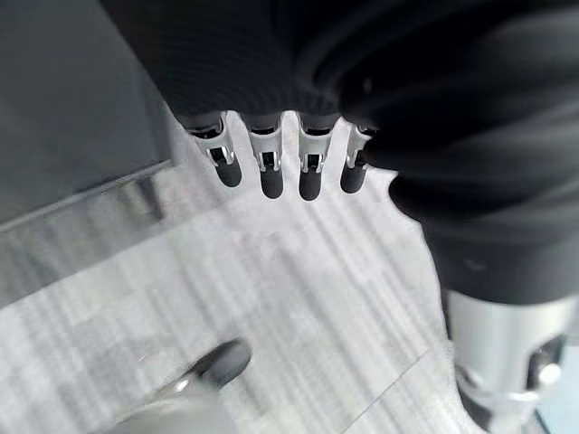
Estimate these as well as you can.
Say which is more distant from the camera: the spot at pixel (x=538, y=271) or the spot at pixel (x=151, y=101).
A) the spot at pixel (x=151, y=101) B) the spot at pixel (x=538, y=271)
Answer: A)
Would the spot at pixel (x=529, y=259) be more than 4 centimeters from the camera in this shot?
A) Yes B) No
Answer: A)
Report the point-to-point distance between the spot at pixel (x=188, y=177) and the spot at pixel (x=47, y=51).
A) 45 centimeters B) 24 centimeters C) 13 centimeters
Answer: A)
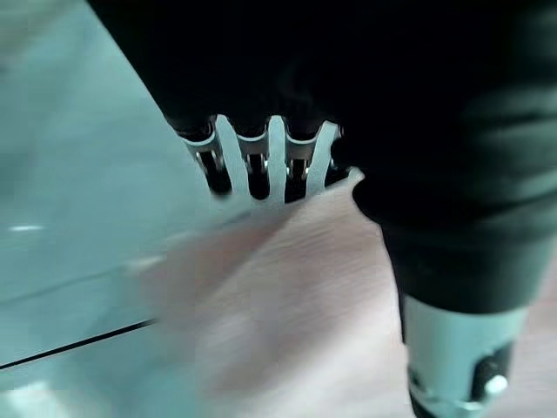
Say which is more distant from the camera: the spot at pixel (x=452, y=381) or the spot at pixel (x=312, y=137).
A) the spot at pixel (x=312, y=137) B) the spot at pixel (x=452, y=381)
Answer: A)
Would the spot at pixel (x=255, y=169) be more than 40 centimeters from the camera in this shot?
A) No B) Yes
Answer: A)
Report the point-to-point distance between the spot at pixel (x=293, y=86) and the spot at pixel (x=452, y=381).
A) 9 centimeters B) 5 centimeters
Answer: A)
